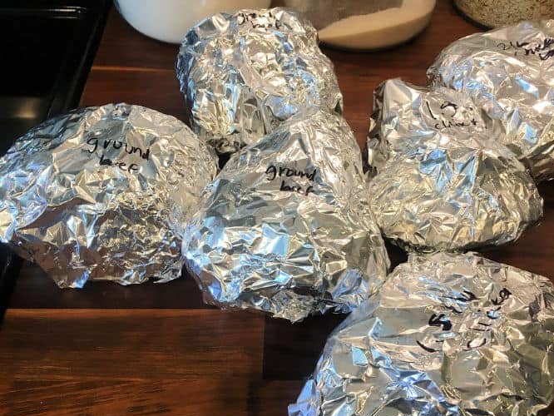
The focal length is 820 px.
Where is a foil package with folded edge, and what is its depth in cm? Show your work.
Location: (289, 225)
Opposite edges: (241, 306), (348, 125)
Span in pixels = sqrt((348 - 241)^2 + (306 - 125)^2) = 210 px
Real span ≈ 14.5 cm
Distance from the camera = focal length * real span / span in pixels = 820 * 14.5 / 210 = 56.6 cm
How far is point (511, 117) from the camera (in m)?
0.66
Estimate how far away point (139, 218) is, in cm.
58.6
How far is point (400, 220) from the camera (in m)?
0.61
